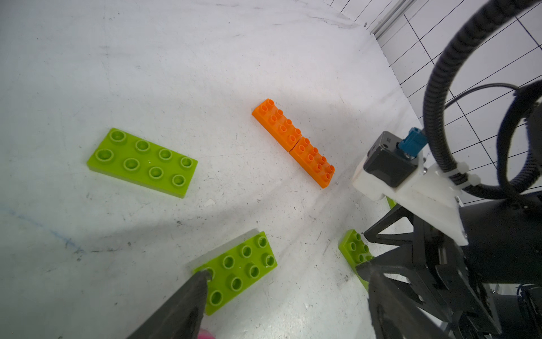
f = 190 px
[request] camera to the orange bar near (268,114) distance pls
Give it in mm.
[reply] Around 233 millimetres
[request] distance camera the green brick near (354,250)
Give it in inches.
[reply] Around 8.7 inches
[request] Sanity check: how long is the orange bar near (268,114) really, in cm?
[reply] Around 6.1 centimetres
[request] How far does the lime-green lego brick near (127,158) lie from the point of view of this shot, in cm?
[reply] Around 13.7 centimetres
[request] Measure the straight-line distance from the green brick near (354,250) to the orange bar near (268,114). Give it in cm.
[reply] Around 18.2 centimetres
